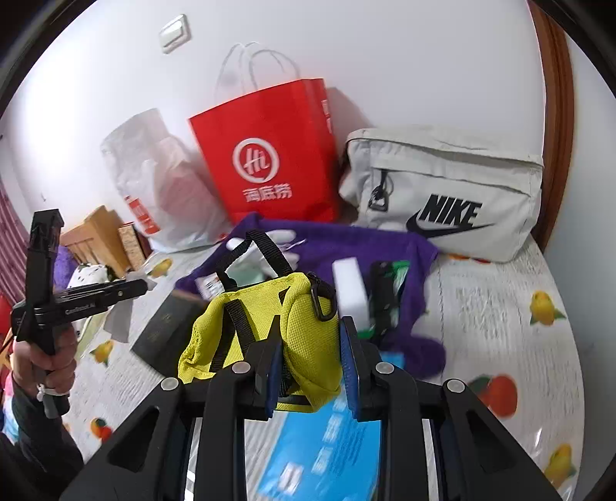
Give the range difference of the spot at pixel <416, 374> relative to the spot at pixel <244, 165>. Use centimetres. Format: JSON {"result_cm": -17.2}
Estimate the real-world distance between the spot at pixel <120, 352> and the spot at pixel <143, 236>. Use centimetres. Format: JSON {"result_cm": 62.5}
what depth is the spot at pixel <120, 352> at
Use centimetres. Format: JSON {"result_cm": 31.4}
